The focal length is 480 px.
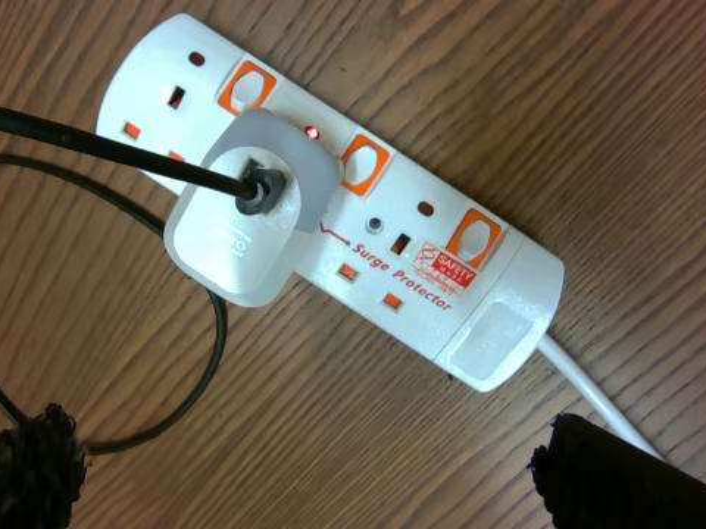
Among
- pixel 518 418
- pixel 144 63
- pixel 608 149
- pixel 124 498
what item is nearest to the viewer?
pixel 144 63

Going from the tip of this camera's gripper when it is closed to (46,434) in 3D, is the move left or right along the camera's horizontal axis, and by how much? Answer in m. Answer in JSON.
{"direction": "left", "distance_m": 0.046}

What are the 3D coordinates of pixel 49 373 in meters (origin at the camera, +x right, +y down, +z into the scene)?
(-0.170, 0.061, 0.254)

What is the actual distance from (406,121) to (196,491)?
0.229m

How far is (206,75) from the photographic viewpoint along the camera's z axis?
0.611 feet

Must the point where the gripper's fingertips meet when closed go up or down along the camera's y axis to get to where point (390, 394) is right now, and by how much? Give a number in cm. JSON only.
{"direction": "down", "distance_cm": 3.1}

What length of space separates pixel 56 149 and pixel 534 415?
267mm

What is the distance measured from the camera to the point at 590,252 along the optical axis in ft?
0.711

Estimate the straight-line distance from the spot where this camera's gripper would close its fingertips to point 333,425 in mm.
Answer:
160

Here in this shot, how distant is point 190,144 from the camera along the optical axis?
0.627ft

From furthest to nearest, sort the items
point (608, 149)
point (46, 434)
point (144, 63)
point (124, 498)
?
point (124, 498)
point (608, 149)
point (144, 63)
point (46, 434)

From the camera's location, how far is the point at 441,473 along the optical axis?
0.818ft

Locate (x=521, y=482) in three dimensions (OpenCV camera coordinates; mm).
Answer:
(85, 110, 247)

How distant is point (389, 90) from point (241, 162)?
8.2 cm

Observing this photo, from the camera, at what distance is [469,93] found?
204 mm

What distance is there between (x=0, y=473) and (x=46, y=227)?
0.663ft

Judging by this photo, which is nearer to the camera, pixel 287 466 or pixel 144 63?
pixel 144 63

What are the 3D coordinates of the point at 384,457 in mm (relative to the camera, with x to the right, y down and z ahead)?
(16, 101, 250)

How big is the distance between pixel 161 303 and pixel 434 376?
14.2 centimetres

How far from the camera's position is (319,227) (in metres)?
0.196

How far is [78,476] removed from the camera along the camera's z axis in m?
0.092

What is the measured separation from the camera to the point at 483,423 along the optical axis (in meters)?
0.241

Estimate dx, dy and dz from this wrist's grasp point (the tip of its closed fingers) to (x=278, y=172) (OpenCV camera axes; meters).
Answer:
(-0.018, -0.065, 0.060)

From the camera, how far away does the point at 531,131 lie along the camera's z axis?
206 mm

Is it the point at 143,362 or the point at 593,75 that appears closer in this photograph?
the point at 593,75

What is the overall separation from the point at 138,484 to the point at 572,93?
0.299m

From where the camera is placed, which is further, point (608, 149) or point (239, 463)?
point (239, 463)
